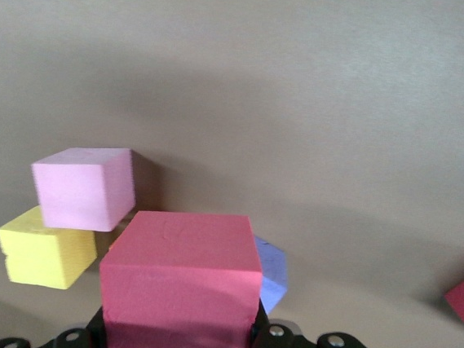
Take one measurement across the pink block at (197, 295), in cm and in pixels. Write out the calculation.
True size ≈ 5.8 cm
Endpoints: (102, 295), (258, 295)
Size in the image = 258 − 102 = 156 px
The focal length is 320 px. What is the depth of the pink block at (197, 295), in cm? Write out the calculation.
Distance from the camera = focal length × true size / size in the image = 320 × 5.8 / 156 = 11.9 cm
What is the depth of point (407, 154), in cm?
25.7
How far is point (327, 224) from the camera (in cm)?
29.0
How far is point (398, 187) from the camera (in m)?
0.27
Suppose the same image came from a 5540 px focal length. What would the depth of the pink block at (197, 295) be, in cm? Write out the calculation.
Distance from the camera = focal length × true size / size in the image = 5540 × 5.8 / 156 = 206.0 cm
